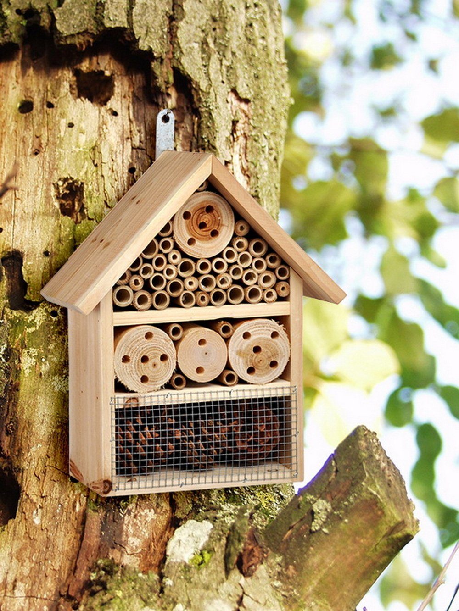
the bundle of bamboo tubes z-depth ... 37.0in
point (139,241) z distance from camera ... 35.3in
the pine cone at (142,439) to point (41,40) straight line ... 13.6in
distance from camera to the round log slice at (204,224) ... 37.0in
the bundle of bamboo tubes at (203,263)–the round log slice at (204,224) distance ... 1.2in
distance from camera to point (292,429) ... 38.5in
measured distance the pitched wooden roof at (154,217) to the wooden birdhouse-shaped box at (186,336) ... 4.0in
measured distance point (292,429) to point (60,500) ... 7.8in
